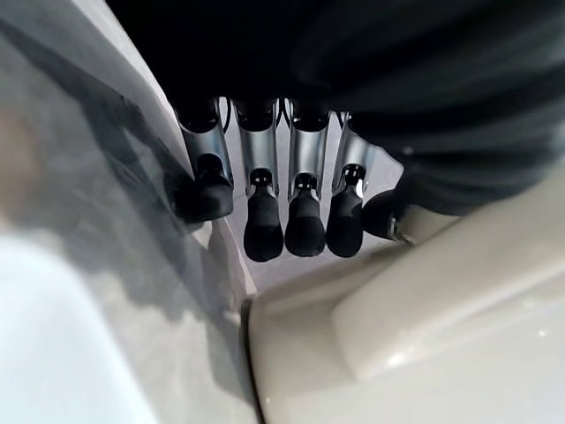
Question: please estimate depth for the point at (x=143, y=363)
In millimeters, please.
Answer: Depth: 63mm.

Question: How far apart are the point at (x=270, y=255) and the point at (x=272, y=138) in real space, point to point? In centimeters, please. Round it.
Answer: Somewhere around 6cm.

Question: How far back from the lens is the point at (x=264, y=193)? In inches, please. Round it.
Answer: Around 6in.

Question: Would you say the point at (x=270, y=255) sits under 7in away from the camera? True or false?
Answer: true

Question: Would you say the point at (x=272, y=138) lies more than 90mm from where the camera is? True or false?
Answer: true

